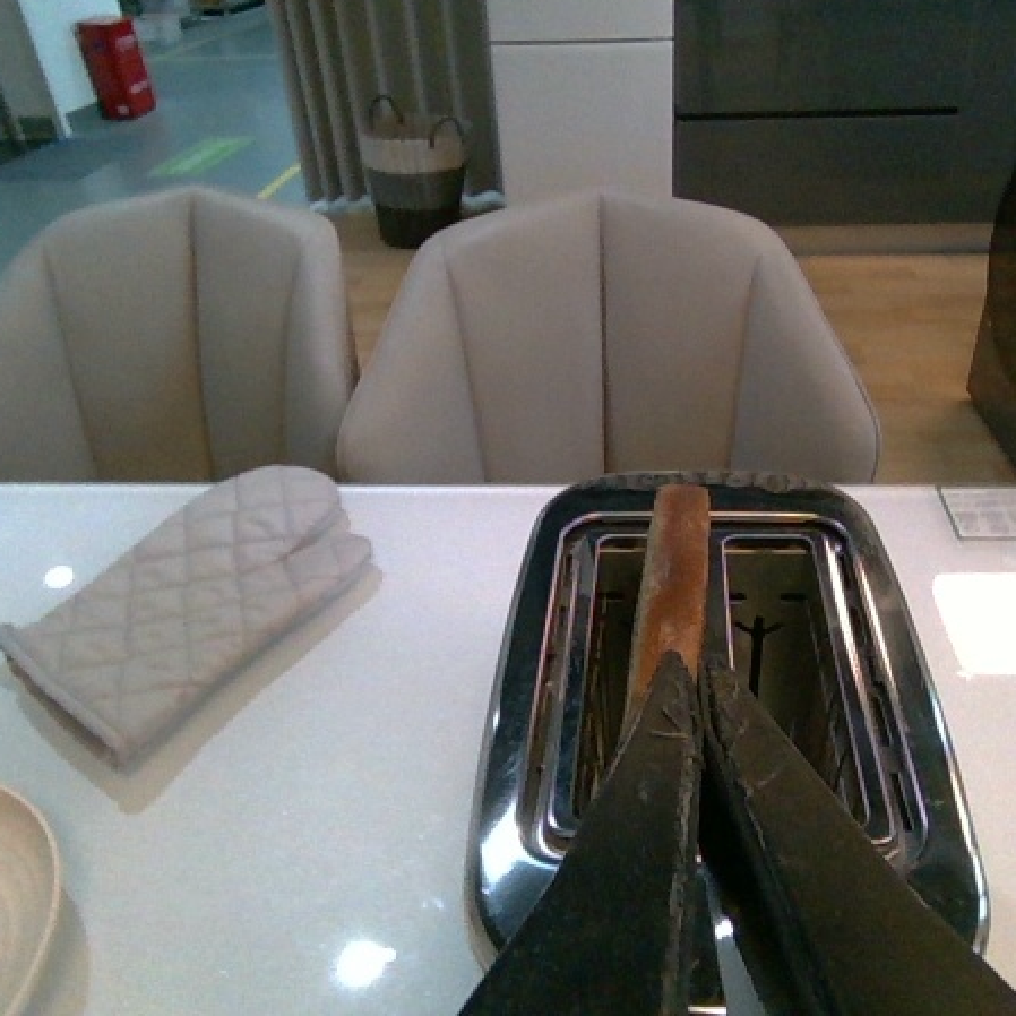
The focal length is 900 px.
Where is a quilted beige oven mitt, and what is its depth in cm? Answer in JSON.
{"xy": [177, 596], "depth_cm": 59.8}
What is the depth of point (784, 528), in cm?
38.4
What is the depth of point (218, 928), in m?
0.437
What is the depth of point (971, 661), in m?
0.583
